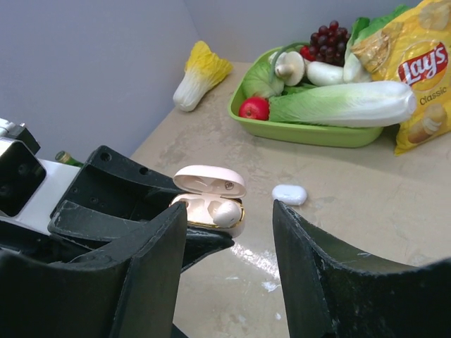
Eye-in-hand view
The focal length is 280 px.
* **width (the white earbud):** 0.7 inches
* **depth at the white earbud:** 7.1 inches
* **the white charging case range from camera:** 7.7 inches
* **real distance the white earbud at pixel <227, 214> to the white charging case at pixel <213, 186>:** 1.0 inches
